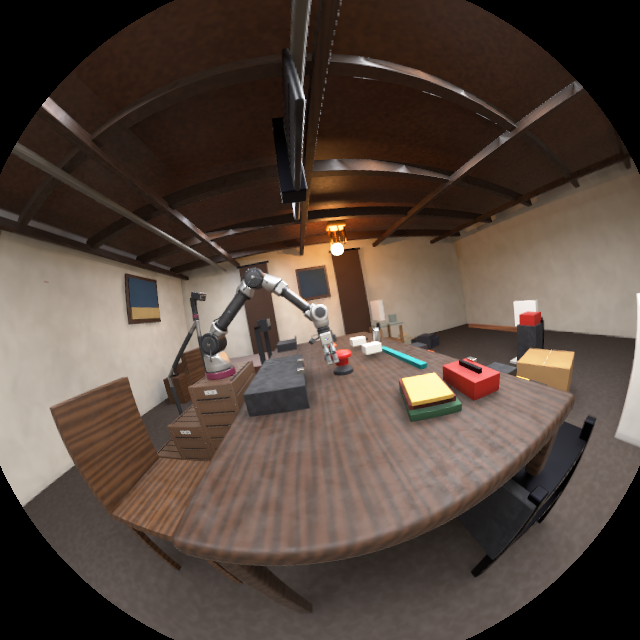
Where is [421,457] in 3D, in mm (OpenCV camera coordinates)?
(209, 283, 337)

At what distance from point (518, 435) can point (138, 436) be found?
4.620 feet

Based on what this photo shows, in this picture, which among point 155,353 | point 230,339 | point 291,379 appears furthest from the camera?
point 230,339

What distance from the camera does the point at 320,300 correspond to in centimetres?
481.6

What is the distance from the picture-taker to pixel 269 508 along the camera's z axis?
26.6 centimetres

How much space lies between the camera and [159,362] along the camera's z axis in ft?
10.315

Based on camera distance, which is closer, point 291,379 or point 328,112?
point 291,379

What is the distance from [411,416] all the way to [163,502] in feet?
3.179

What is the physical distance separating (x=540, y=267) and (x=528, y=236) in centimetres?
69.2

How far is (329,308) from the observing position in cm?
484.4

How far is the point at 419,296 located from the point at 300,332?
317.0 centimetres

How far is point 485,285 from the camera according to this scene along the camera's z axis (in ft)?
14.101

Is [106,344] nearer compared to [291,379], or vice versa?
[291,379]

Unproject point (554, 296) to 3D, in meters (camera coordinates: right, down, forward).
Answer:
(4.584, -0.459, 2.275)

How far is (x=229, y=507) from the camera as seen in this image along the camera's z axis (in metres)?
0.261

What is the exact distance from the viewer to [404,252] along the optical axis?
4.990 m

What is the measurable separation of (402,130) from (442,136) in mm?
480

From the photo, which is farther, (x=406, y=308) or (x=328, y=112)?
(x=406, y=308)

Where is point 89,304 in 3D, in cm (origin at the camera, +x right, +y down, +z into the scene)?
(-306.0, -20.6, 159.9)

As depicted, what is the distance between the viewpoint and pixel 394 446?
15.75 inches

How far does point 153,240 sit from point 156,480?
3.372 meters

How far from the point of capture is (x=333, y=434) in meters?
0.505

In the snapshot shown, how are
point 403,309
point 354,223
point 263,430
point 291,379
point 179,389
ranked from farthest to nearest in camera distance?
point 403,309
point 354,223
point 179,389
point 291,379
point 263,430
